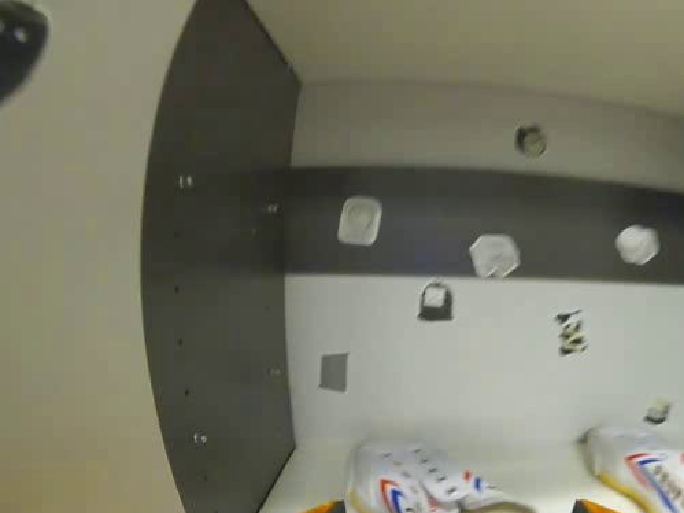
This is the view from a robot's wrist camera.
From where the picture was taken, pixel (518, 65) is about 332 millimetres away.
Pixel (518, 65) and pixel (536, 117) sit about 66 millimetres from each other.
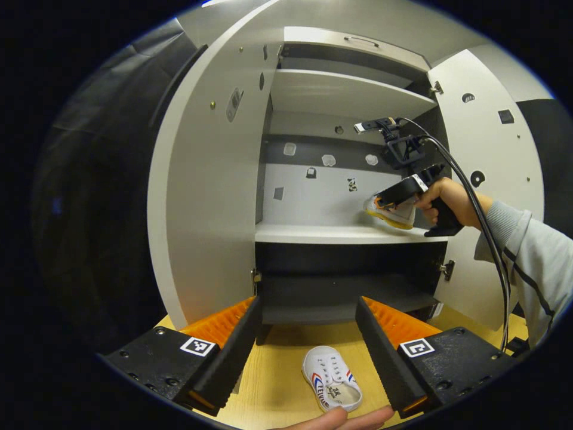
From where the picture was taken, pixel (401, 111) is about 430 millimetres away.
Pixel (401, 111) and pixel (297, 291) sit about 670 millimetres from each other.
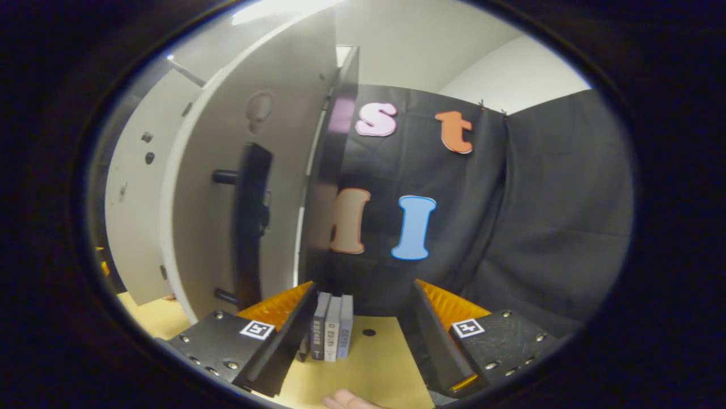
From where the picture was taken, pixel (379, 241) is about 777 millimetres away.
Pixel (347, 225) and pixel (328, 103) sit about 563 millimetres from each other.
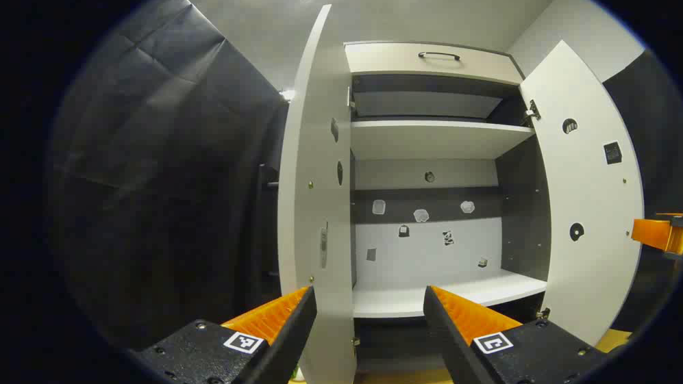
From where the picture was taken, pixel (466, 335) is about 69 millimetres away.
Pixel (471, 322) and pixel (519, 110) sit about 606 millimetres from each other.
